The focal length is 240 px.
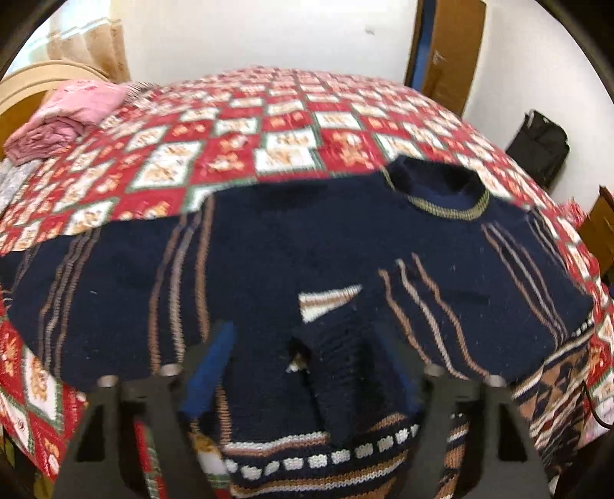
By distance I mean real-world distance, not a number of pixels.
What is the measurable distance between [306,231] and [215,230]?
0.072 meters

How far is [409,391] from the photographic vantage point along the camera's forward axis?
64 millimetres

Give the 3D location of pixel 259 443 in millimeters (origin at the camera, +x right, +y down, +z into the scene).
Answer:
(-21, 93, 93)

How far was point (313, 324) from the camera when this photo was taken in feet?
0.422

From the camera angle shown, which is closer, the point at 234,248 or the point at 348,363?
the point at 348,363

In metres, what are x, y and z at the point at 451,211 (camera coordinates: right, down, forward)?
(0.165, -0.056, 0.215)

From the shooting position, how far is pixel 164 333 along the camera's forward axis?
124 millimetres

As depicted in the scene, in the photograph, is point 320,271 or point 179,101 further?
point 179,101

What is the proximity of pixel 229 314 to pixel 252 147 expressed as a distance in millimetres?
270

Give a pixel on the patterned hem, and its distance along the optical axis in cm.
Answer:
[326,457], 9.5 cm

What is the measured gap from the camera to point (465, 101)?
5.171 feet

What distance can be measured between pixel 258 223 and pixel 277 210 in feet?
0.073

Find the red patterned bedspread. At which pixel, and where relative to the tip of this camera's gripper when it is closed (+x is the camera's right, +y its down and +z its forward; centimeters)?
(230,127), offset (-12.7, -28.3, 23.8)

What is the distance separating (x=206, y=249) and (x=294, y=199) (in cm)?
9.0

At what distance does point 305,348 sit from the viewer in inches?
4.99

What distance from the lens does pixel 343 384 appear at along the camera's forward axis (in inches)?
4.52

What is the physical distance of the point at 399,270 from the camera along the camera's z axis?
16.4 centimetres

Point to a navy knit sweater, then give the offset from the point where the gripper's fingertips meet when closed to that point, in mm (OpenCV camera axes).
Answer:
[307, 250], offset (6, -44, 43)

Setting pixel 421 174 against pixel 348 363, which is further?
pixel 421 174

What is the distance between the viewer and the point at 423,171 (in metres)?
0.245
